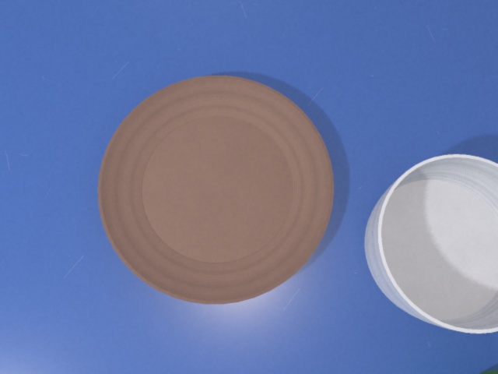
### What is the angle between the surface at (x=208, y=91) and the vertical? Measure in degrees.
64

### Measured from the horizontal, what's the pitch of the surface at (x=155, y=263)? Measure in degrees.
25

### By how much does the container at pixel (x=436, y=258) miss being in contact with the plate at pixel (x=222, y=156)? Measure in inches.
1

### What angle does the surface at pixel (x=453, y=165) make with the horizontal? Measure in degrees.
87

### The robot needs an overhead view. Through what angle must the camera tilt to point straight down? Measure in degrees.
14

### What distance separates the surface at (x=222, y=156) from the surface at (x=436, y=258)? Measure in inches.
7

